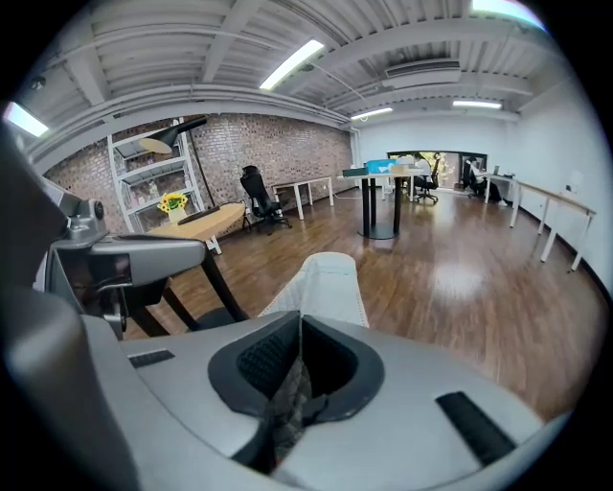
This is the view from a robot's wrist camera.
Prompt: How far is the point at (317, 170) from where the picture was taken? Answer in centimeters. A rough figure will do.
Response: approximately 422 cm

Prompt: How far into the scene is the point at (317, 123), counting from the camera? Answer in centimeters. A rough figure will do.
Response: approximately 383 cm

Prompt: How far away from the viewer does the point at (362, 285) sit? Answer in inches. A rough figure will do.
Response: approximately 41 in

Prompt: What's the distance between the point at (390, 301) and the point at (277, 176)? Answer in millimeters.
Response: approximately 3322 mm

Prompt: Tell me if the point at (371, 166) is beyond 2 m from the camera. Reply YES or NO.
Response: NO

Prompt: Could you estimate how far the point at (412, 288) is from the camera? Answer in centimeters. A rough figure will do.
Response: approximately 89 cm

